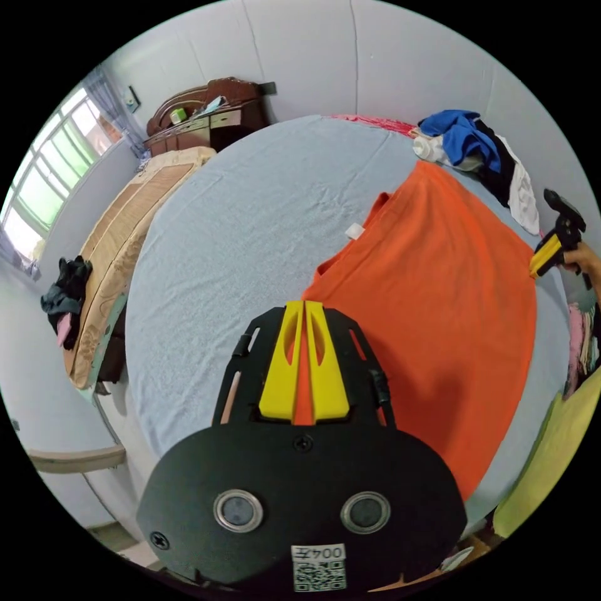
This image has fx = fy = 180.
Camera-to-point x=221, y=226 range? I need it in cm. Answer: The camera is 35.8 centimeters from point x=221, y=226.
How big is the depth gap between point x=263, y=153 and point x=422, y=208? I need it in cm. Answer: Roughly 14.4 centimeters.
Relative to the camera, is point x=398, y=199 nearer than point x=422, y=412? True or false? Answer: false
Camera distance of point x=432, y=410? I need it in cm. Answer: Somewhere near 20.2 centimeters.
